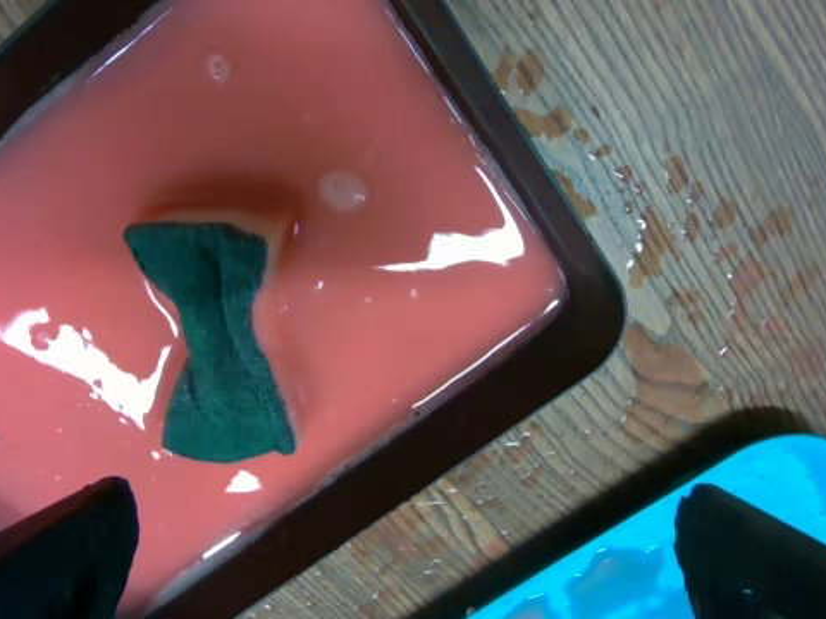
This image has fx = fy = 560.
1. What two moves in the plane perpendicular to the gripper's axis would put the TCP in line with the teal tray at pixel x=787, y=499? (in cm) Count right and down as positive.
(19.4, 13.8)
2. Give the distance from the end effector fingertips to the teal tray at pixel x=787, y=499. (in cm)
27.7
